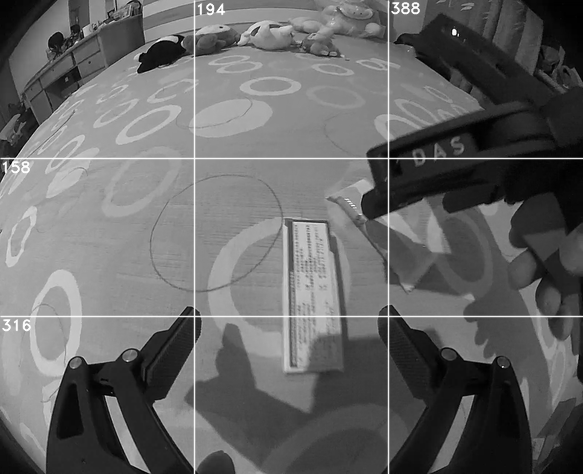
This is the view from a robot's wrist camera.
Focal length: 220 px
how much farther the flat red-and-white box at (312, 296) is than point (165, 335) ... 47 millimeters.
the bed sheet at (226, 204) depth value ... 181 millimeters.
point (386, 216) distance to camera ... 172 millimeters.
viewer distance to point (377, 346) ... 135 millimeters.
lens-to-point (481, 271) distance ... 168 millimeters.
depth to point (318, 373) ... 125 millimeters.
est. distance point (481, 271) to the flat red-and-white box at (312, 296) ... 190 millimeters.
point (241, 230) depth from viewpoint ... 170 millimeters.
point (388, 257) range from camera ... 162 millimeters.
